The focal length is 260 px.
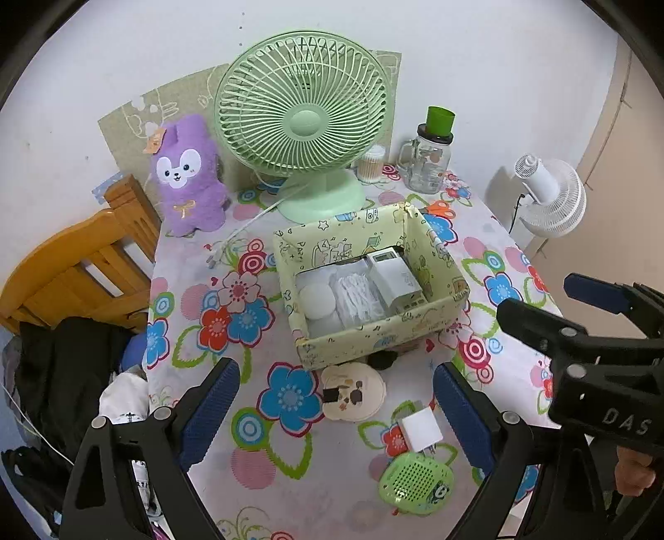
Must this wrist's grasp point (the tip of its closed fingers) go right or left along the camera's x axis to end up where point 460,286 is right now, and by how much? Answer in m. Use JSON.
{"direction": "right", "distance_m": 0.142}

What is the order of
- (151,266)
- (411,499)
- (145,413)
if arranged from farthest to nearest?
(151,266)
(145,413)
(411,499)

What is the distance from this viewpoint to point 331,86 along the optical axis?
20.4 cm

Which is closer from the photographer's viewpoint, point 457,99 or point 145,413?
point 145,413

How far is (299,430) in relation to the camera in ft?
0.88

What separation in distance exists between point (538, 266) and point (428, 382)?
137.6cm

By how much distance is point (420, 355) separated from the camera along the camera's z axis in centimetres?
31.6

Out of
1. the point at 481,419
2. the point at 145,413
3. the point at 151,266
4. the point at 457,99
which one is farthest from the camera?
the point at 151,266

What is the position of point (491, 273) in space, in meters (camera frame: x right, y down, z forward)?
(0.273, -0.030, 0.385)

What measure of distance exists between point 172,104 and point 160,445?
19.59 inches

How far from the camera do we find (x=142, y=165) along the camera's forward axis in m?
0.35

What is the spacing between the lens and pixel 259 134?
0.807 ft

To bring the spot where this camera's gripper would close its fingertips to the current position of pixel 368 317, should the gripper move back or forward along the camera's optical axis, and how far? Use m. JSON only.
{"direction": "forward", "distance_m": 0.183}

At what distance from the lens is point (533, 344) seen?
3.31 inches

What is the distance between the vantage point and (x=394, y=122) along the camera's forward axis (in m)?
0.47

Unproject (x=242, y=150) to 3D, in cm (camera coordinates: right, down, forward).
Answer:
(-11.7, -17.7, 27.5)

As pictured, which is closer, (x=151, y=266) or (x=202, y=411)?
(x=202, y=411)

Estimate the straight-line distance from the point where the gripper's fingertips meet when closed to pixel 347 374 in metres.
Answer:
0.18

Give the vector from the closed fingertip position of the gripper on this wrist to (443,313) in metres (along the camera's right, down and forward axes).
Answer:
(0.121, -0.009, 0.133)

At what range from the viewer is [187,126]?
0.32 m

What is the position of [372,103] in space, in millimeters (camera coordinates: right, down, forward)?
(43, -215, 234)

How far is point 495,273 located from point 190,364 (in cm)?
50.9

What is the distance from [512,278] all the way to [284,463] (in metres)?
0.46

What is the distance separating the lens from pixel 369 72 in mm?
202

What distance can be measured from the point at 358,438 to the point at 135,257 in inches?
25.80

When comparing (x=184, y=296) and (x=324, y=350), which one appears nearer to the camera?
(x=324, y=350)

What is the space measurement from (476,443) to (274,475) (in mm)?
267
